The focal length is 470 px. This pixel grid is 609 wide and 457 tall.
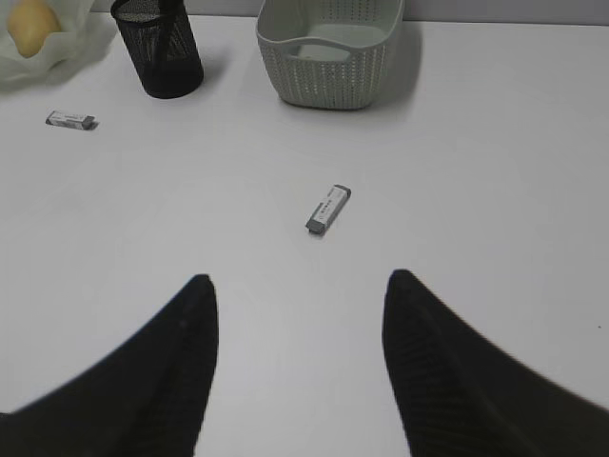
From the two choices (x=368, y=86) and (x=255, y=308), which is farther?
(x=368, y=86)

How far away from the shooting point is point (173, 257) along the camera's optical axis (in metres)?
0.423

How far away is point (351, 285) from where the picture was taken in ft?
1.282

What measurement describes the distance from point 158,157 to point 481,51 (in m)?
0.401

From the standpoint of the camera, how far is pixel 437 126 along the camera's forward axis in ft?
1.637

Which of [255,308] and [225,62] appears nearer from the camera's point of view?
[255,308]

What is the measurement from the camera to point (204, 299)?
0.341 ft

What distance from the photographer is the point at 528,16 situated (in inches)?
23.49

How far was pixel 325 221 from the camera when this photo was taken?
0.423 metres

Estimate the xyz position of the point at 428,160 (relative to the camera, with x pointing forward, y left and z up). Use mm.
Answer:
(471, -123, 51)

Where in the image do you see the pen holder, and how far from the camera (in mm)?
[159,49], 524 mm

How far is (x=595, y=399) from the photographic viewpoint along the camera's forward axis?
0.322 m

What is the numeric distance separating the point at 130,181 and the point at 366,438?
1.102 ft

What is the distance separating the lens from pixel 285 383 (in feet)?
1.131

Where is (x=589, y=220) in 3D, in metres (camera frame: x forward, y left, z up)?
(0.411, -0.247, -0.008)

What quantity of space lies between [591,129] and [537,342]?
24.9 centimetres

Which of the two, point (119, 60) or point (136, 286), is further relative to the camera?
point (119, 60)

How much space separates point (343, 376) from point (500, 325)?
0.416 feet
